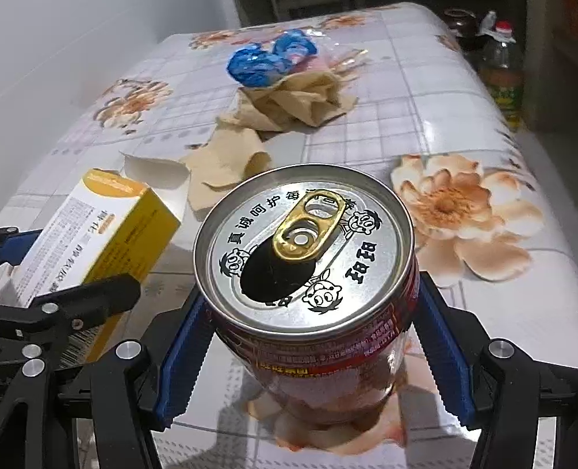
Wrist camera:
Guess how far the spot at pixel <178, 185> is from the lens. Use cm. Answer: 22.2
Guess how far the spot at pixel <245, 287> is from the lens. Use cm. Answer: 9.6
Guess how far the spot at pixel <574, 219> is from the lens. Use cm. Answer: 67.0
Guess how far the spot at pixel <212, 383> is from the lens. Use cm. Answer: 19.4
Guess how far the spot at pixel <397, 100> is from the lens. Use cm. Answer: 34.4
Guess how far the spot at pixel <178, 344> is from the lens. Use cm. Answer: 8.5
